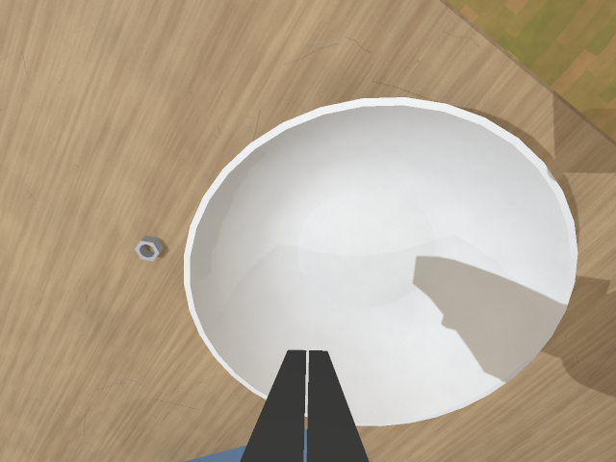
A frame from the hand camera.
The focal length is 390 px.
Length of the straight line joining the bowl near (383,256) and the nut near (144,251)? The distance is about 14.4 centimetres.
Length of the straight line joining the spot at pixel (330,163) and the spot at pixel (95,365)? The distance is about 22.9 centimetres.
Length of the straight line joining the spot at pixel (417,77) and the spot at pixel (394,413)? The distance is about 18.7 centimetres.
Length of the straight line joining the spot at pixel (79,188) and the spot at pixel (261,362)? The distance is about 14.5 centimetres.
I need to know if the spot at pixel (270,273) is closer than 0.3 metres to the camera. Yep
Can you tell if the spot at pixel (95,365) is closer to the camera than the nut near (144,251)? Nope
